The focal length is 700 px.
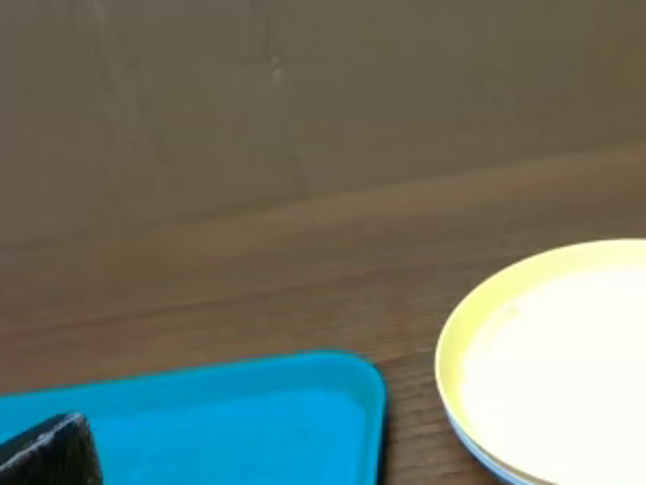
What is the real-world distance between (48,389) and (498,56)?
0.416m

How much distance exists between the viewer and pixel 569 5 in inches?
20.88

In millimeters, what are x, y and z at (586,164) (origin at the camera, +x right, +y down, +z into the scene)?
(223, -66, 560)

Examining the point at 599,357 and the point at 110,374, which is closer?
the point at 599,357

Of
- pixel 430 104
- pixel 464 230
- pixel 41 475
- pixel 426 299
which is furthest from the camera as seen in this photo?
pixel 430 104

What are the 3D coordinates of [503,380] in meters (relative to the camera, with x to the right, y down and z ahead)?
(0.092, 0.070, 0.349)

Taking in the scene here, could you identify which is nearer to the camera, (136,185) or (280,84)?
(280,84)

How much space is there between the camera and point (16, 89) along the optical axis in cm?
66.5

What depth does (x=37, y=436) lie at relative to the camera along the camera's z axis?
0.091 metres

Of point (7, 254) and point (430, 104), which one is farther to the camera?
point (7, 254)

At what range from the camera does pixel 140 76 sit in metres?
0.635

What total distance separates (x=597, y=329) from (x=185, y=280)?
13.06 inches

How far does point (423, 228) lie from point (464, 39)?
16.4 centimetres

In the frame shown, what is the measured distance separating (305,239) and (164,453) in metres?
0.230

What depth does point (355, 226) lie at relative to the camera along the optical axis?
22.71 inches

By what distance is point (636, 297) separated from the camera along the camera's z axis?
0.373 m

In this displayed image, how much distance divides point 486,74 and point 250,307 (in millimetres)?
273

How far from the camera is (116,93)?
0.648 m

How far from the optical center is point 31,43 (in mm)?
641

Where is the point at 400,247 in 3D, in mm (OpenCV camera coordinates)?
(60, 4, 523)

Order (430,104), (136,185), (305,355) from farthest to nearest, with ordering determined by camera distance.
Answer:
(136,185)
(430,104)
(305,355)

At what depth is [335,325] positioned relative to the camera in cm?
45.9

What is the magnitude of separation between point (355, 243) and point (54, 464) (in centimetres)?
46.2
